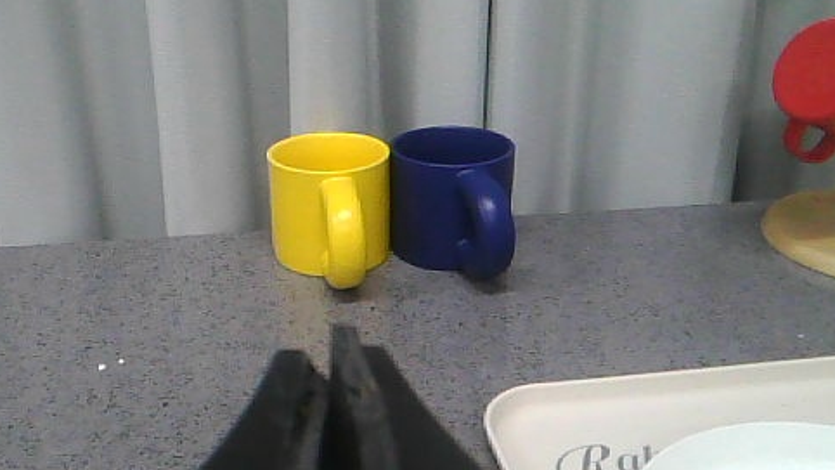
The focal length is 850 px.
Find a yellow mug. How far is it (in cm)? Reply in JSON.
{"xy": [330, 176], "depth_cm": 57.0}
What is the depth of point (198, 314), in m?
0.561
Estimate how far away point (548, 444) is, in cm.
42.5
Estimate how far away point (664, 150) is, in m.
0.678
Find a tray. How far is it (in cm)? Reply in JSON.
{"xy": [572, 441], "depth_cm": 42.7}
